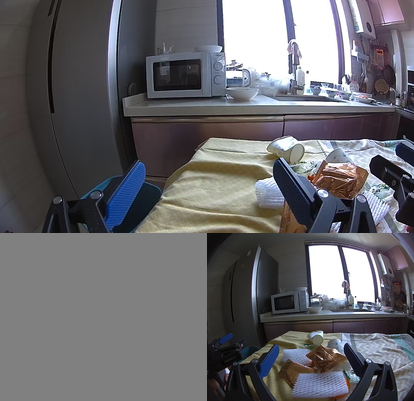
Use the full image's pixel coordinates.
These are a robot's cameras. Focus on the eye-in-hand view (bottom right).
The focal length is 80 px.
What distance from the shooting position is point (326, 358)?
0.621ft

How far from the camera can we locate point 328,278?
1.208m

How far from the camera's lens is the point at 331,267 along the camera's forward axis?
1.145 m

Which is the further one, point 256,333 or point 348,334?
point 256,333

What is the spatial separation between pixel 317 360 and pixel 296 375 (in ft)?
0.240

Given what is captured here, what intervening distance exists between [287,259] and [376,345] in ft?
5.345

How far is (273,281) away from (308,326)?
922mm

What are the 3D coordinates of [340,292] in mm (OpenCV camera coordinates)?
(518, -533, 1248)

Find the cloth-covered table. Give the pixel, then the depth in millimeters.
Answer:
[375, 349], 252 millimeters

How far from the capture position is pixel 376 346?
272mm

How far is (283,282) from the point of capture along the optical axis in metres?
1.161

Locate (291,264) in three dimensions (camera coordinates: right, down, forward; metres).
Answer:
(-0.333, -1.003, 1.071)

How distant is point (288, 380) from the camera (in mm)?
163

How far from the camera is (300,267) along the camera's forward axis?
1088mm

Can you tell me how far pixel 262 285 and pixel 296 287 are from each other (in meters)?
0.568

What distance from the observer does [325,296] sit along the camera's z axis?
3.864ft

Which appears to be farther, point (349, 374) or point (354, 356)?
point (349, 374)

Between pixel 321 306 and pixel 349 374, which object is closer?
pixel 349 374
